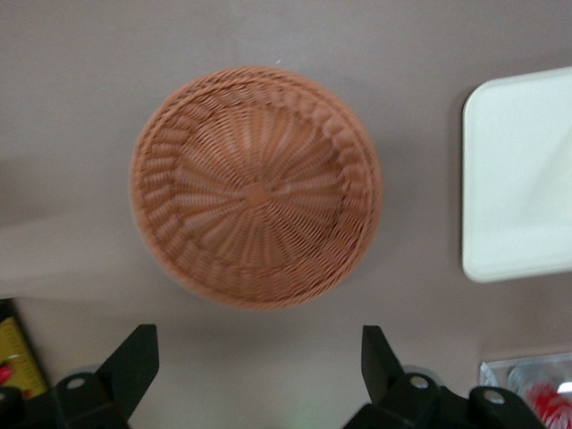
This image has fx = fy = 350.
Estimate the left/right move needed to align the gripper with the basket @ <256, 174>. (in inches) 1.0 inches left
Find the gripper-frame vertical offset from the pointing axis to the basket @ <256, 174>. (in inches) 2.4 inches up
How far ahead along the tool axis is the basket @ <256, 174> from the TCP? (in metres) approximately 0.286 metres
